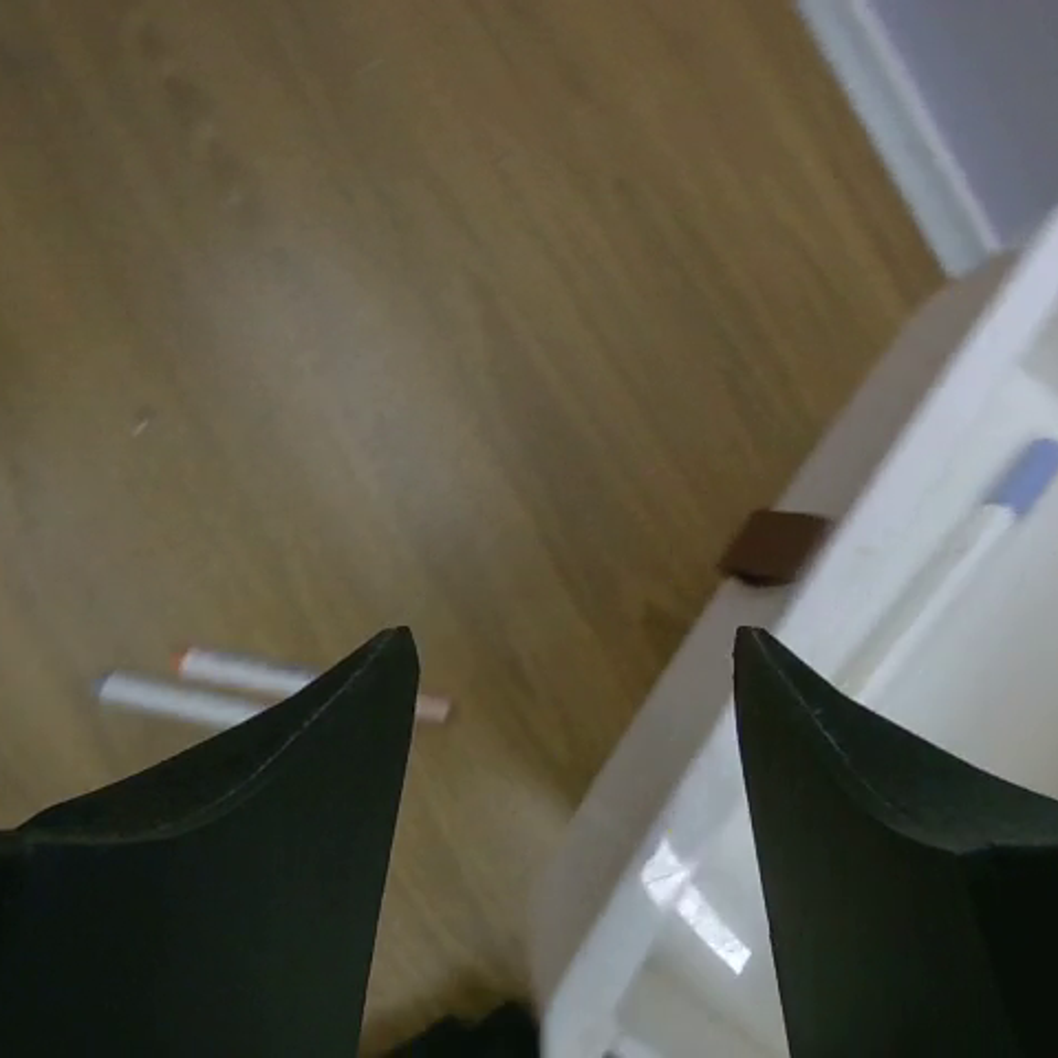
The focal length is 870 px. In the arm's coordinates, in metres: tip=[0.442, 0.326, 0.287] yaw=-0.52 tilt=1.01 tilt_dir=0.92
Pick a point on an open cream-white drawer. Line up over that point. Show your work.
Open cream-white drawer: at (889, 497)
Where the gripper would land: (483, 648)
Gap right in the image ≈ 0.082 m
Gap up in the image ≈ 0.034 m
Image right, in the arm's axes = (cos(yaw), sin(yaw)) = (cos(-0.52), sin(-0.52)) = (0.868, -0.497)
Image up, in the arm's axes = (-sin(yaw), cos(yaw)) = (0.497, 0.868)
Move = gap right × image right + gap up × image up = 0.082 × (0.868, -0.497) + 0.034 × (0.497, 0.868) = (0.088, -0.011) m
New position = tip + move = (0.442, 0.326) + (0.088, -0.011) = (0.530, 0.315) m
Length of the move = √(0.088² + (-0.011)²) = 0.089 m
Lined up before the move (within 0.02 m)? 0.089 ≥ 0.02, so no
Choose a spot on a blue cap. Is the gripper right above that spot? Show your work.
Blue cap: at (1032, 474)
Where the gripper would land: (483, 648)
Gap right in the image ≈ 0.168 m
Gap up in the image ≈ 0.053 m
Image right, in the arm's axes = (cos(yaw), sin(yaw)) = (cos(-0.52), sin(-0.52)) = (0.868, -0.497)
Image up, in the arm's axes = (-sin(yaw), cos(yaw)) = (0.497, 0.868)
Move = gap right × image right + gap up × image up = 0.168 × (0.868, -0.497) + 0.053 × (0.497, 0.868) = (0.172, -0.037) m
New position = tip + move = (0.442, 0.326) + (0.172, -0.037) = (0.614, 0.289) m
Length of the move = √(0.172² + (-0.037)²) = 0.176 m
Lined up (within 0.02 m)? 0.176 ≥ 0.02, so no
